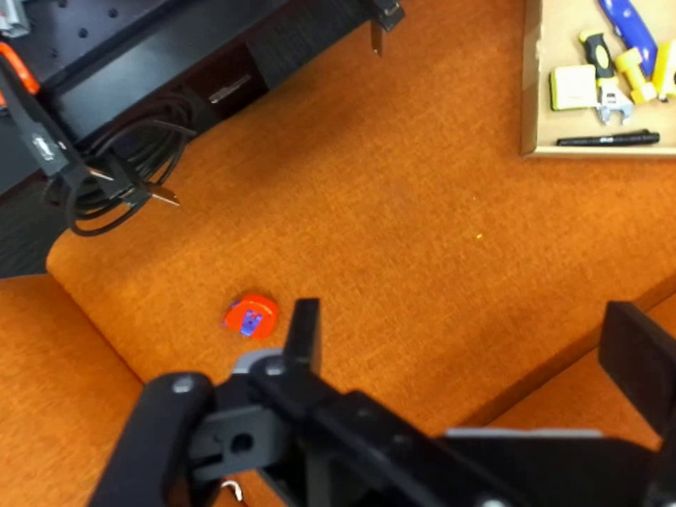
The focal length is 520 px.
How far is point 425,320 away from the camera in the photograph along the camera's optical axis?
0.678 meters

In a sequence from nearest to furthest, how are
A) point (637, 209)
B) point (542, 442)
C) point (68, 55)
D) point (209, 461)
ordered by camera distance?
point (542, 442)
point (209, 461)
point (68, 55)
point (637, 209)

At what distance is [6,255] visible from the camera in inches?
44.57

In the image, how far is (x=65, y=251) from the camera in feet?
2.295

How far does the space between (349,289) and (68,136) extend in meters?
0.386

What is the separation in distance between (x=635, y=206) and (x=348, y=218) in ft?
1.251

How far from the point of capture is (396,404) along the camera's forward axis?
0.682 m

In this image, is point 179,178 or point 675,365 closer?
point 675,365

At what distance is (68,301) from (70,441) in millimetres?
190

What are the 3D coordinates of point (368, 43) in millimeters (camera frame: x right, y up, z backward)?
(40, 273, -672)

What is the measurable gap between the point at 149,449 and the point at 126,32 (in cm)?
35.9

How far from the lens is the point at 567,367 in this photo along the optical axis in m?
0.674

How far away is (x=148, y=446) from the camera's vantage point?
91mm

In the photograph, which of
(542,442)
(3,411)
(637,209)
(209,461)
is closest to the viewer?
(542,442)

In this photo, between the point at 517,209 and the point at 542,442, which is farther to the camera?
the point at 517,209

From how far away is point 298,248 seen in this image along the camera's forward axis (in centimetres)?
68.0

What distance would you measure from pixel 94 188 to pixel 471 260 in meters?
0.450

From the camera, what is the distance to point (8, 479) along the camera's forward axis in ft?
1.838

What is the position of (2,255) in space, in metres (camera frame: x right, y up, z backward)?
(-0.703, -0.005, -1.133)

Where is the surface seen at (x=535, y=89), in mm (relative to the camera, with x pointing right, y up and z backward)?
(246, 204, -630)

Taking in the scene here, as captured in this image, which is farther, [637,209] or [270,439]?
[637,209]

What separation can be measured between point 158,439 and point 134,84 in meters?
0.344

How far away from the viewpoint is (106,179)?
0.422m
